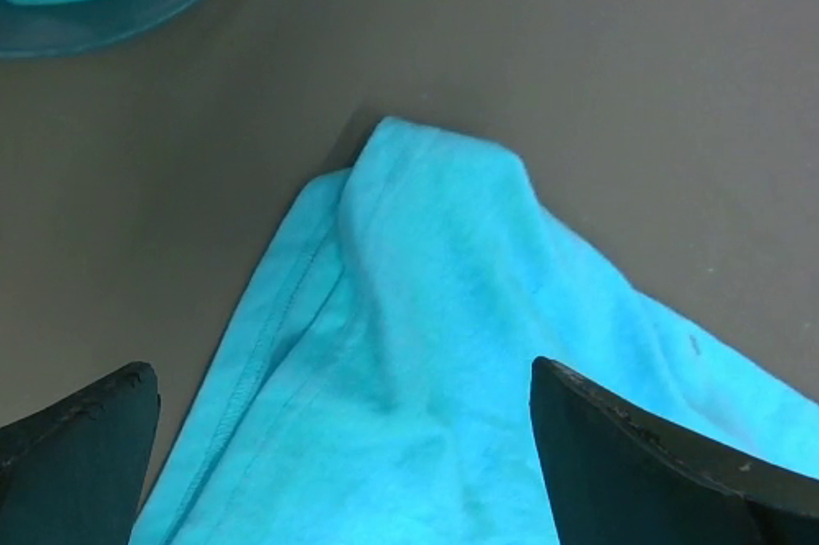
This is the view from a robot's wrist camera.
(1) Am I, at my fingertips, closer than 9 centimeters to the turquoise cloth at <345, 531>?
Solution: no
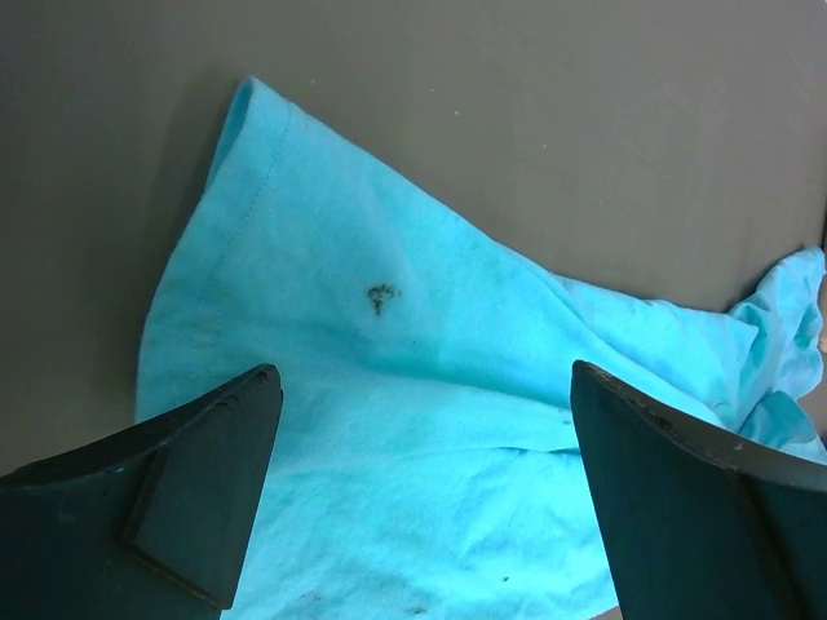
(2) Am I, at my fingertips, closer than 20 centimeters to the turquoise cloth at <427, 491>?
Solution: yes
